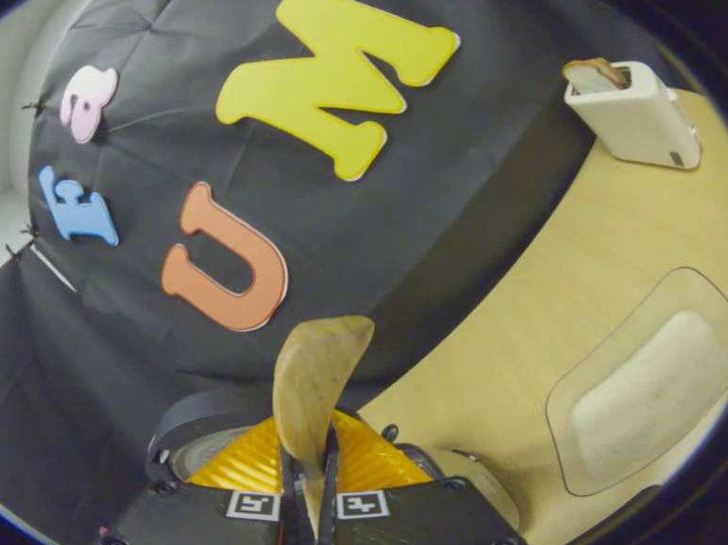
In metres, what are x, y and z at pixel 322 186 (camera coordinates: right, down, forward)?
(-0.067, -0.174, 0.523)

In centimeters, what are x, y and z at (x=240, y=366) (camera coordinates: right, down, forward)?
(-33.9, 29.8, 78.1)

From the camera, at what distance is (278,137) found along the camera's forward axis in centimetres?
47.9

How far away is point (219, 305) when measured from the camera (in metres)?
0.68

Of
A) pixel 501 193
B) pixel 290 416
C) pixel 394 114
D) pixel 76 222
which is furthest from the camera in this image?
pixel 76 222

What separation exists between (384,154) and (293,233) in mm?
238

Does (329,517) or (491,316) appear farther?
(491,316)

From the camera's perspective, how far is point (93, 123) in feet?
1.44

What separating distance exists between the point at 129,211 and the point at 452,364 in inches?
32.21

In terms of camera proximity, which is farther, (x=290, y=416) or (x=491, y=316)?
(x=491, y=316)

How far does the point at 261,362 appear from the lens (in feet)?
2.51

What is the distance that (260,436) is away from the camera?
9.6cm

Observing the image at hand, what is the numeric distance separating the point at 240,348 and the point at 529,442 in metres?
0.71

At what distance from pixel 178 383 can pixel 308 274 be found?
58.2cm

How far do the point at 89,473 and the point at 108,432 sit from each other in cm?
33.3

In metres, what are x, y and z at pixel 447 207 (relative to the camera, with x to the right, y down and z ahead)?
(0.150, -0.129, 0.523)

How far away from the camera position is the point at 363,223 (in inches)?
21.74

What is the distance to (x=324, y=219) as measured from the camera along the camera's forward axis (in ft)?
1.82

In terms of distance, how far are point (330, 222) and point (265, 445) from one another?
499mm

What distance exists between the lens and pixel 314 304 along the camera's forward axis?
0.65m

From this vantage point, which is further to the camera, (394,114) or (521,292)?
(521,292)

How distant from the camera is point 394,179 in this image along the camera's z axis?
0.51 m

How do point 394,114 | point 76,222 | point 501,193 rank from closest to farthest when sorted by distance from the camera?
point 394,114, point 501,193, point 76,222
